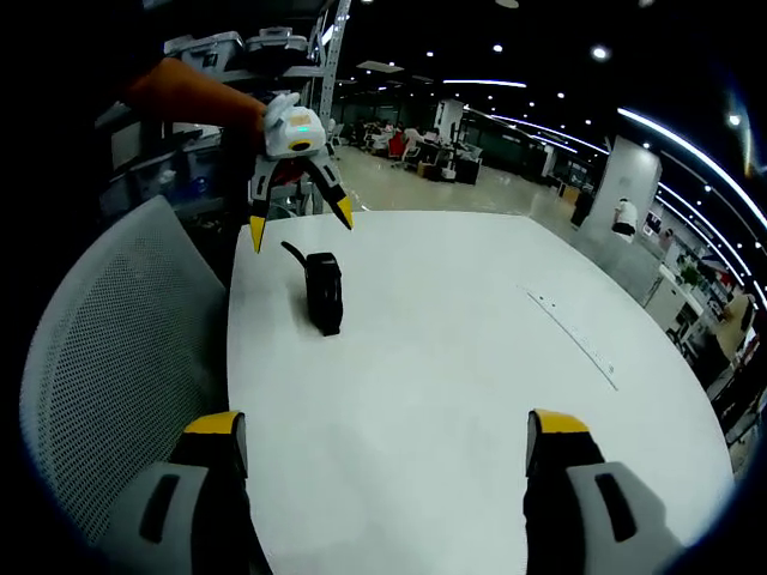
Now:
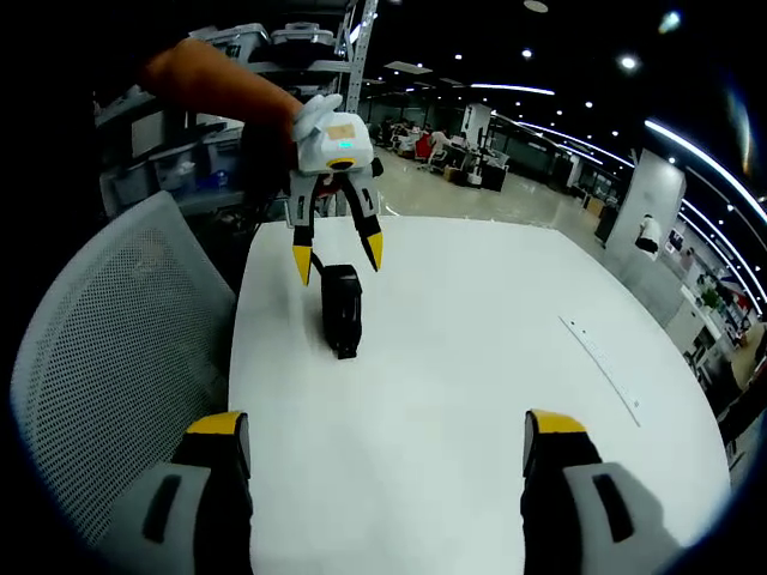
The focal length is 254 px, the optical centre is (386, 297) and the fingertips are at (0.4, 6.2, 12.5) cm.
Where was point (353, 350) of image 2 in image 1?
[336, 327]
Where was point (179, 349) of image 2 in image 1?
[177, 343]
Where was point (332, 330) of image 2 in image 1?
[316, 311]
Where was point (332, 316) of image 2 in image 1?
[316, 298]
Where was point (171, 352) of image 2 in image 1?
[171, 346]
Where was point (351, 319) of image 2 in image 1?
[333, 299]
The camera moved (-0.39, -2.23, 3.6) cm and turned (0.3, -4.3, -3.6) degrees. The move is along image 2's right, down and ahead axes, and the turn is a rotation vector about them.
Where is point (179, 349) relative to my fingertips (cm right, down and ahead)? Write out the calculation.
In image 1: (177, 343)
Lens distortion: large, but it mostly cancels out here
Corrected for the turn = (177, 343) rotated by (-0.3, 4.3, 3.6) degrees = (205, 330)
Disparity in x = 205 - 179 = 26 px
Pixels from centre = 205 - 386 = -181 px
Depth = (focal length * move right - pixels from centre * move ahead) / disparity = (254 * (-0.39) - (-181) * 3.6) / 26 = (-99.06 - (-651.6)) / 26 = 552.54 / 26 = 21.3 cm
Right of the camera ~ -23.7 cm
Down from the camera ~ 5.9 cm
Offset = (right, down, depth) - fingertips = (-23.7, 5.9, 21.3) - (0.4, 6.2, 12.5) = (-24.1, -0.3, 8.8) cm
Between the fingers? no
